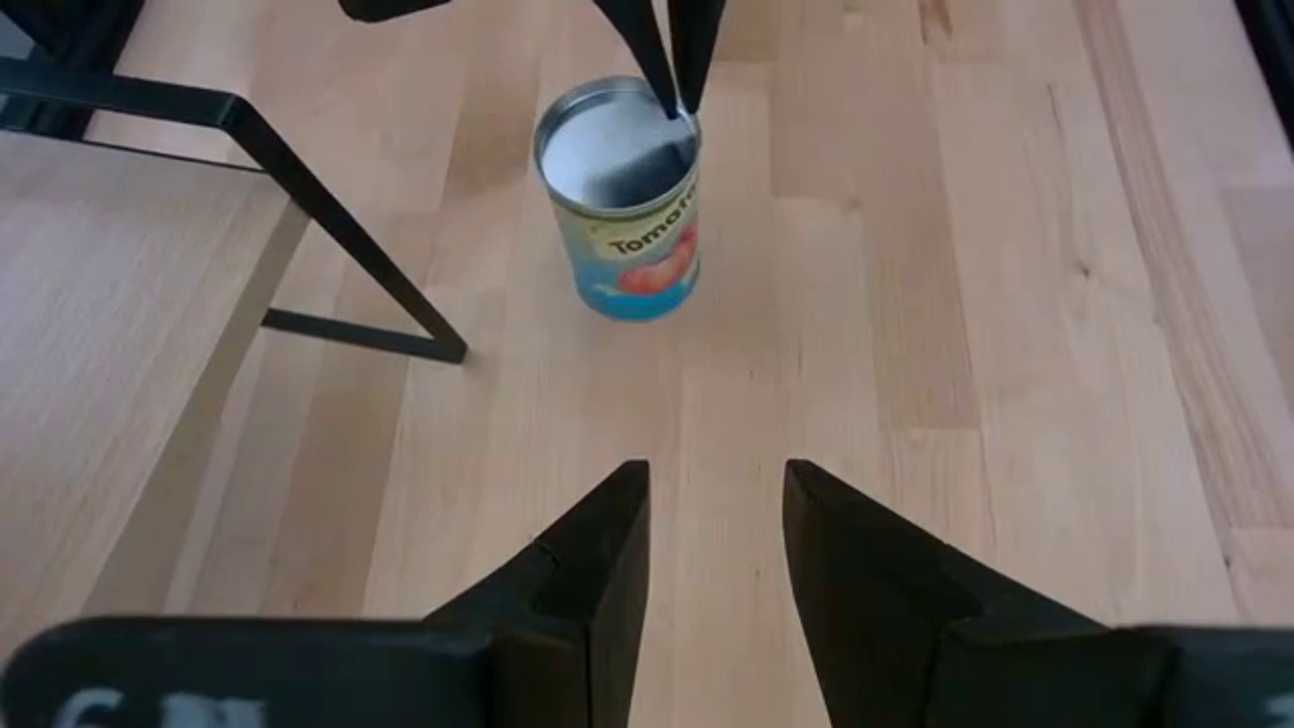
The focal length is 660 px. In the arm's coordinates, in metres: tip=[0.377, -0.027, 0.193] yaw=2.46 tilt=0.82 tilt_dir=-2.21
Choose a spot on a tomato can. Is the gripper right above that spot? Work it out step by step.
Tomato can: at (621, 197)
Going straight down, the gripper lands at: (696, 619)
Gap right in the image ≈ -0.026 m
Gap up in the image ≈ 0.142 m
Image right, in the arm's axes = (cos(yaw), sin(yaw)) = (cos(2.46), sin(2.46)) = (-0.777, 0.630)
Image up, in the arm's axes = (-sin(yaw), cos(yaw)) = (-0.630, -0.777)
Move = gap right · image right + gap up · image up = -0.026 · (-0.777, 0.630) + 0.142 · (-0.630, -0.777) = (-0.069, -0.127) m
Target = tip + move = (0.377, -0.027) + (-0.069, -0.127) = (0.308, -0.154) m
Distance to move = √((-0.069)² + (-0.127)²) = 0.145 m
Lined up (within 0.02 m)? 0.145 ≥ 0.02, so no
